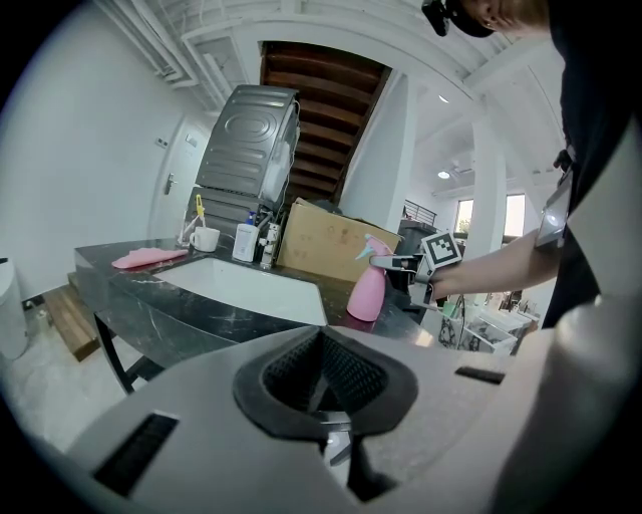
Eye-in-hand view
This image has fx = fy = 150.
The direct distance between point [250, 233] and the bottle at [366, 292] works out to 46.3 cm.
Relative to the camera, the bottle at [366, 292] sits at a depth of 34.9 cm.
In this image, the depth of point [250, 233] is roughly 54.7 cm.
Point [233, 175] lies at roughly 77.9 cm from the camera.
As the crow flies, point [400, 252] to point [438, 203] is 532.1 cm.
Point [438, 203] sits 452.8 cm from the camera.
Going straight from point [359, 129] to point [301, 210] covers 164.0 cm.
